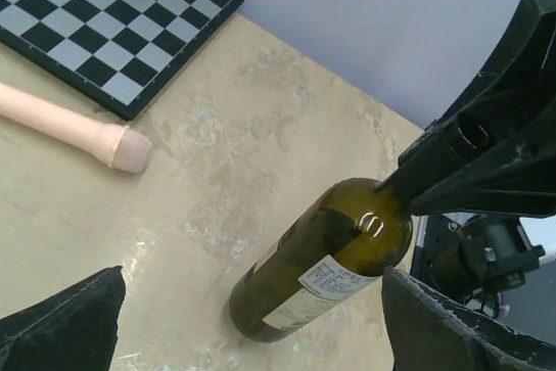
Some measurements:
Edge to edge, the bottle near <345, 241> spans 6.7 cm.
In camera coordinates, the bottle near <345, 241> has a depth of 29.3 cm.
